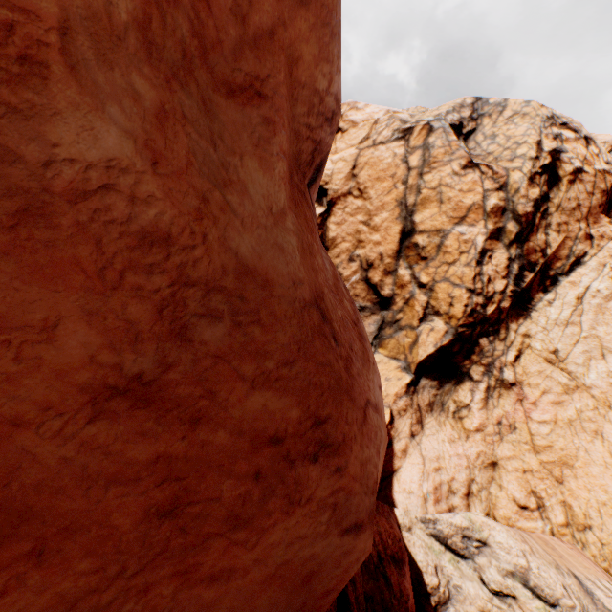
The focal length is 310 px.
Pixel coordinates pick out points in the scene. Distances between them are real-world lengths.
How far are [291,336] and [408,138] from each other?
829 inches

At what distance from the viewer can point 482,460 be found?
1602 centimetres

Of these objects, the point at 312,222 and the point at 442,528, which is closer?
the point at 312,222

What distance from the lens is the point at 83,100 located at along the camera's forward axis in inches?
38.8

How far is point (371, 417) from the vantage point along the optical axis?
3133 millimetres

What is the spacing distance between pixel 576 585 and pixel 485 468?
500 cm

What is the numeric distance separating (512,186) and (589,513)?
16947 mm

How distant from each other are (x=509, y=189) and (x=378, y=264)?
26.4 ft

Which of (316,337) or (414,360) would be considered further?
(414,360)

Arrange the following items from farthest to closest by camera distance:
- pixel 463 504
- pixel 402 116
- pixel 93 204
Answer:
pixel 402 116
pixel 463 504
pixel 93 204

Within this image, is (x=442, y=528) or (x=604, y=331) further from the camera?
(x=604, y=331)

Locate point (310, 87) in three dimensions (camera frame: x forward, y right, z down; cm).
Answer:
(269, 4, -192)

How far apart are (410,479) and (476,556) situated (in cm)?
348

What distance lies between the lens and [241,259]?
6.01ft

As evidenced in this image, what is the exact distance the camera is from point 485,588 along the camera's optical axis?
1172 centimetres

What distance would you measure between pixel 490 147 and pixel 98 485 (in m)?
23.0

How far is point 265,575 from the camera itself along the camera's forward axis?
77.4 inches

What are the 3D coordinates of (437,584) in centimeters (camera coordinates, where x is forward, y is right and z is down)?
(1171, 503, 1067)

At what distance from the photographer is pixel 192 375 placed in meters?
1.56

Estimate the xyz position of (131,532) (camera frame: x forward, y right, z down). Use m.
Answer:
(1.42, -0.81, 1.05)

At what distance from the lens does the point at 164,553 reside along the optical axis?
1.53 metres

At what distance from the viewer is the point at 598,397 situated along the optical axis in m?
16.7

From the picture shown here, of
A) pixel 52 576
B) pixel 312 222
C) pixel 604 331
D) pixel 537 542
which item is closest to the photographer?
pixel 52 576
